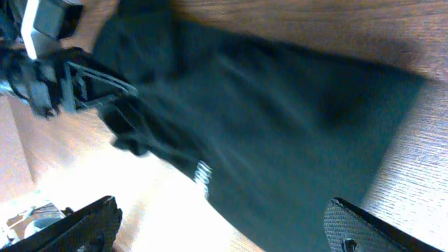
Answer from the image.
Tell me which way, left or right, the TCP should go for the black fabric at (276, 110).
right
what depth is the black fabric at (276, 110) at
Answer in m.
about 0.187 meters
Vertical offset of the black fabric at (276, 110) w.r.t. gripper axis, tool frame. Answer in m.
up 0.004 meters
